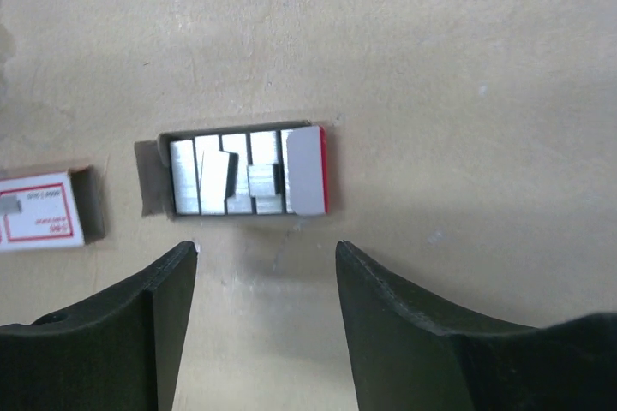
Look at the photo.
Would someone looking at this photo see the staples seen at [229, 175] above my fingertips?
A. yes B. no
A

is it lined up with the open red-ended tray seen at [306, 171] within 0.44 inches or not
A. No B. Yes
A

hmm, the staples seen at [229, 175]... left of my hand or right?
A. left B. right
A

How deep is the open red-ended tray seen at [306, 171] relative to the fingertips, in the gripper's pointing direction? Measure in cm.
2.2 centimeters

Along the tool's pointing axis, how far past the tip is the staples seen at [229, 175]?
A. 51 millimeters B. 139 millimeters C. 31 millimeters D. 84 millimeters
C

